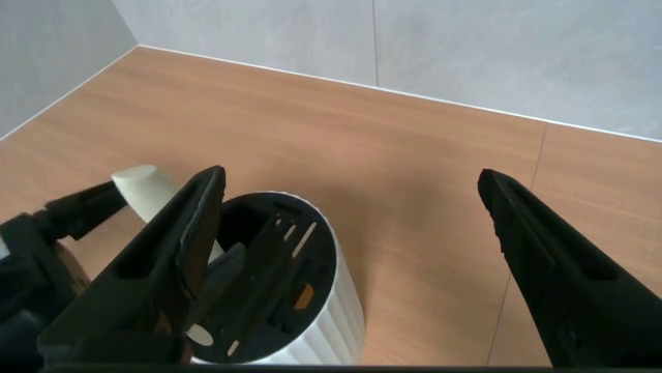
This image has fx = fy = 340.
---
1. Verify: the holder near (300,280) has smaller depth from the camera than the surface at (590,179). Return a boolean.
True
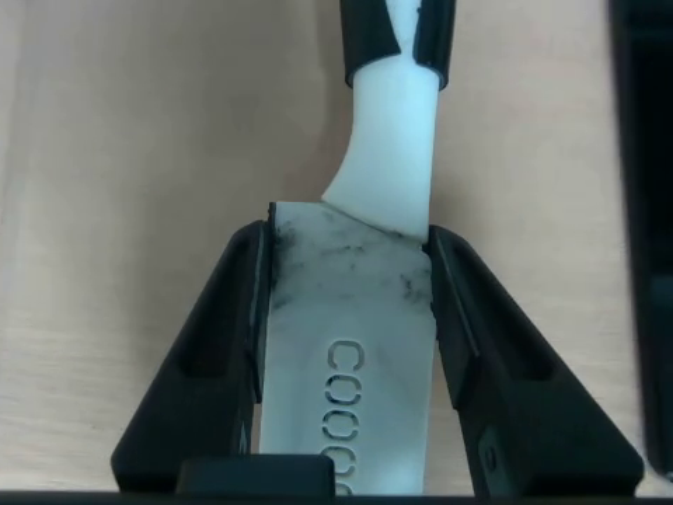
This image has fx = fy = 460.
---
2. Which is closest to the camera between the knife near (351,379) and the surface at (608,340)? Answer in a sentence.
The knife near (351,379) is nearer.
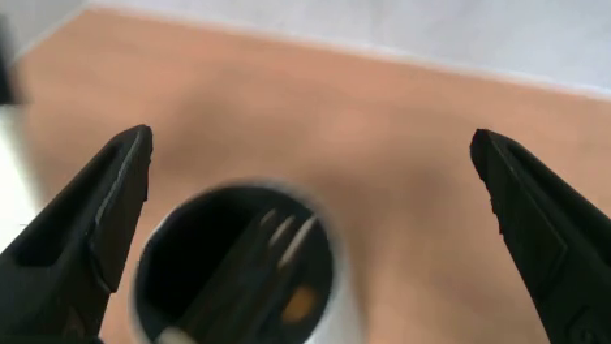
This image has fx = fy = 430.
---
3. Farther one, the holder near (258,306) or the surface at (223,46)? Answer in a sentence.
The surface at (223,46) is deeper.
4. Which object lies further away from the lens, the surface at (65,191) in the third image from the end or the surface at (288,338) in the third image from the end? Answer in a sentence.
I think the surface at (65,191) in the third image from the end.
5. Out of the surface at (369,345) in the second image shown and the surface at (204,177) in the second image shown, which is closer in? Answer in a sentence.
It's the surface at (369,345) in the second image shown.
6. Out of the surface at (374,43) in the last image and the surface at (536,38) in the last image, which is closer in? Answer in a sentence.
The closer one is the surface at (536,38) in the last image.
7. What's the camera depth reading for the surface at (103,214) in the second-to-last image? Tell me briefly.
146mm.
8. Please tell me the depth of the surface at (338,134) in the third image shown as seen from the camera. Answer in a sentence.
It's 646mm away.
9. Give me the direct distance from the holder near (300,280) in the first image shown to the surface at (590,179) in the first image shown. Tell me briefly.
Approximately 487mm.
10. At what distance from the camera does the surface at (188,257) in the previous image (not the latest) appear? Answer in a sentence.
The surface at (188,257) in the previous image (not the latest) sits about 145mm away.
